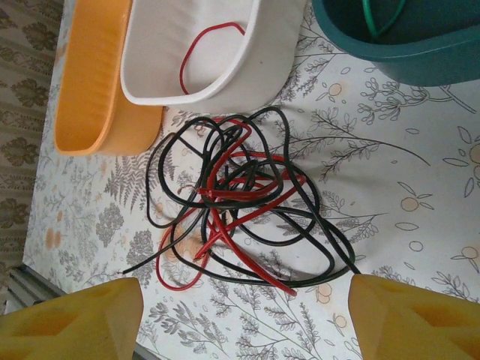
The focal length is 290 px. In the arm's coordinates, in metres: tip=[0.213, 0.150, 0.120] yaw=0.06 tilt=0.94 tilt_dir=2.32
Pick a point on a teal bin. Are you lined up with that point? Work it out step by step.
Teal bin: pixel (430, 46)
Spot straight below the gripper: (363, 270)
Error right in the picture ≈ 0.058 m
Error up in the picture ≈ 0.083 m
Picture right, in the arm's axes = (cos(yaw), sin(yaw)) = (cos(0.06), sin(0.06)) = (0.998, 0.060)
Picture up, in the arm's axes = (-sin(yaw), cos(yaw)) = (-0.060, 0.998)
Move = error right × picture right + error up × picture up = 0.058 × (0.998, 0.060) + 0.083 × (-0.060, 0.998) = (0.053, 0.086) m
Goal = tip + move = (0.213, 0.150) + (0.053, 0.086) = (0.266, 0.236) m
Length of the move = √(0.053² + 0.086²) = 0.101 m
Lined up (within 0.02 m)? 0.101 ≥ 0.02, so no
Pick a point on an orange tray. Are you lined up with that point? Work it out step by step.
Orange tray: pixel (97, 120)
Spot straight below the gripper: (363, 270)
Error right in the picture ≈ -0.332 m
Error up in the picture ≈ 0.193 m
Picture right, in the arm's axes = (cos(yaw), sin(yaw)) = (cos(0.06), sin(0.06)) = (0.998, 0.060)
Picture up, in the arm's axes = (-sin(yaw), cos(yaw)) = (-0.060, 0.998)
Move = error right × picture right + error up × picture up = -0.332 × (0.998, 0.060) + 0.193 × (-0.060, 0.998) = (-0.343, 0.173) m
Goal = tip + move = (0.213, 0.150) + (-0.343, 0.173) = (-0.130, 0.323) m
Length of the move = √((-0.343)² + 0.173²) = 0.384 m
Lined up (within 0.02 m)? 0.384 ≥ 0.02, so no
